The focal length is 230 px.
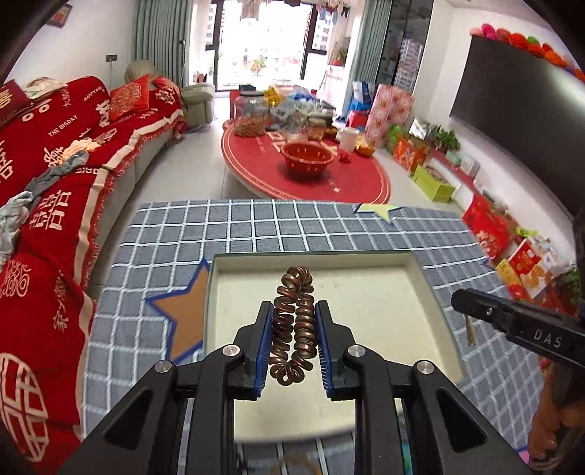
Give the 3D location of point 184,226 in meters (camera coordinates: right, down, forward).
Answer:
(-0.184, -0.040, 0.342)

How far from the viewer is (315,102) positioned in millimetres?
1078

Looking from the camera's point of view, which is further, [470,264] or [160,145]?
[160,145]

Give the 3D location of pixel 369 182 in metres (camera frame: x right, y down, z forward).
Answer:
(0.271, -0.246, 0.764)

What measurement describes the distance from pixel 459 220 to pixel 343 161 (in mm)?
527

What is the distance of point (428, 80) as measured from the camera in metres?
1.66

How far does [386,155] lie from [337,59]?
2.62 m

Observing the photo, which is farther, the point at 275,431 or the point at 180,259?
the point at 180,259

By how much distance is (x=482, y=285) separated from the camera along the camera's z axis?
33.3 cm

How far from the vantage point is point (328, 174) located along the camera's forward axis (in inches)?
29.78

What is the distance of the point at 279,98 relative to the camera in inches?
44.74

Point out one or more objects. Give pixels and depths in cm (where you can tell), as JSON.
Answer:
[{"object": "copper spiral bracelet", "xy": [295, 325]}, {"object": "shallow cream-lined tray", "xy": [377, 307], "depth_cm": 28.0}, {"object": "red round table", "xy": [262, 164], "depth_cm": 75.0}, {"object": "red sofa", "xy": [48, 205]}]

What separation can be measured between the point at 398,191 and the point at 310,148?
1181mm

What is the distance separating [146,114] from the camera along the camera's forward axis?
115.9 cm

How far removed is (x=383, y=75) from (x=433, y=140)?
126.9 centimetres

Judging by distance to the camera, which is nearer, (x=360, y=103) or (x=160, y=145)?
(x=160, y=145)

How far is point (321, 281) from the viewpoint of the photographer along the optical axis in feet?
0.98

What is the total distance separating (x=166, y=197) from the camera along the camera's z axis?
1236mm
